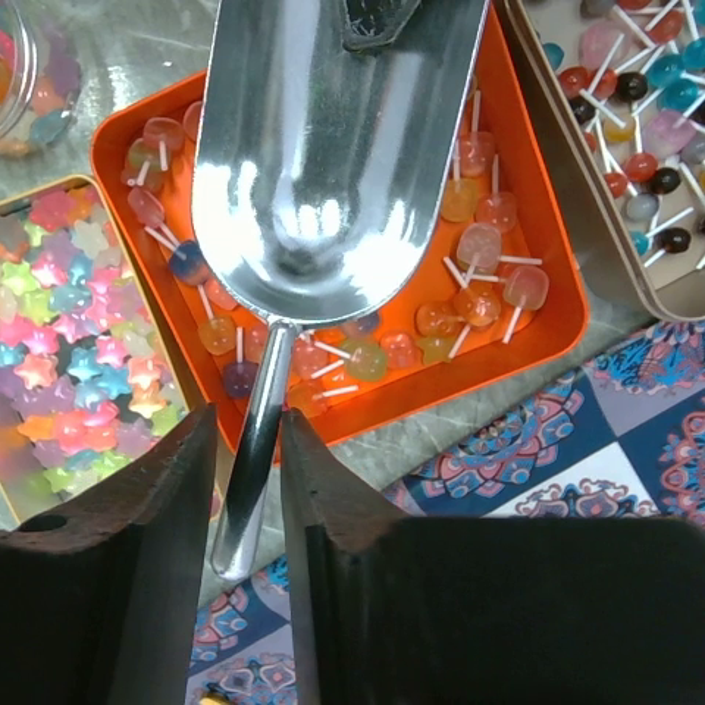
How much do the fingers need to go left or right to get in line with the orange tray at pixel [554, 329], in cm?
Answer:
14.7 centimetres to the right
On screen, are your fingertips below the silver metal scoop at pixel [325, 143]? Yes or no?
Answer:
yes
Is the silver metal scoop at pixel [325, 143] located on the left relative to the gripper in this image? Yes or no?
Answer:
no
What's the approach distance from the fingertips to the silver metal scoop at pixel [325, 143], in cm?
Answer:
5.0 centimetres
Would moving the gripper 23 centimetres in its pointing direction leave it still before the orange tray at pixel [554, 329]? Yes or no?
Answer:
no
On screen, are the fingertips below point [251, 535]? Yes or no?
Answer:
no
